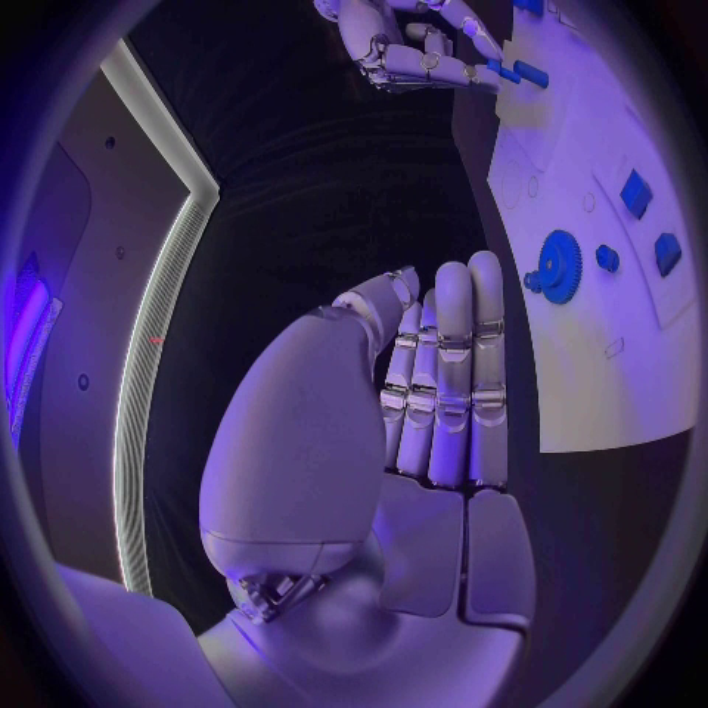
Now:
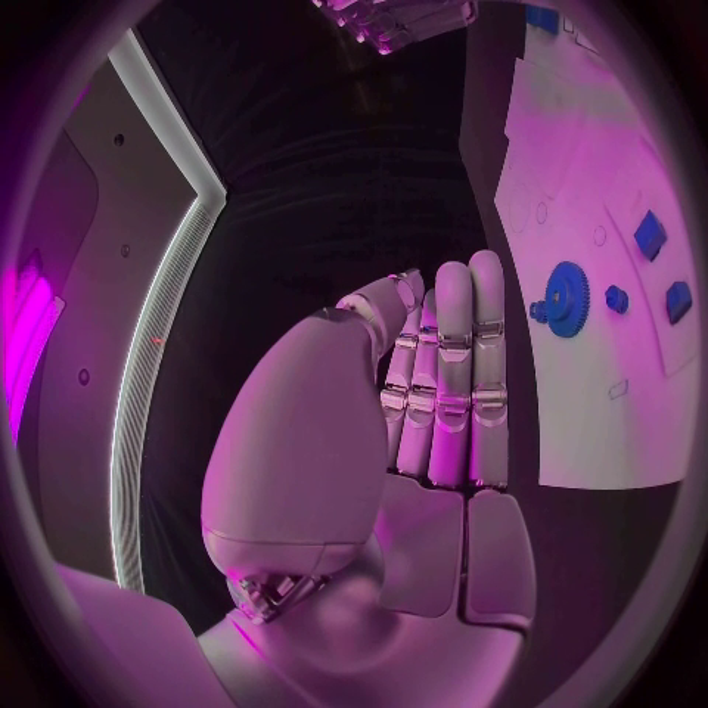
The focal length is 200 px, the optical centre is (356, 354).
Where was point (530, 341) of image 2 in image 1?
[525, 311]
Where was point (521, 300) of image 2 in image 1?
[515, 272]
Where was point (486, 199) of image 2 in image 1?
[479, 181]
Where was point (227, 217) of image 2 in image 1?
[221, 213]
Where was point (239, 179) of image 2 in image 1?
[232, 174]
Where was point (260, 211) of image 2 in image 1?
[254, 205]
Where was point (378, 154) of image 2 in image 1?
[371, 142]
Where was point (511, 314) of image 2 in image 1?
[506, 290]
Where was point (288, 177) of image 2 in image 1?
[281, 170]
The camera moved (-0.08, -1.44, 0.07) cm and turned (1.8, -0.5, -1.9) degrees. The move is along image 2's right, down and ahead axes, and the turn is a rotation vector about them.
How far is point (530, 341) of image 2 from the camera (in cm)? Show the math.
Same point in image 1: (525, 311)
Lens distortion: too large to triangulate
Estimated depth ≈ 20.6 cm
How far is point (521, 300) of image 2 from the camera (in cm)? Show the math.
Same point in image 1: (515, 272)
Lens distortion: too large to triangulate
Estimated depth ≈ 22.4 cm
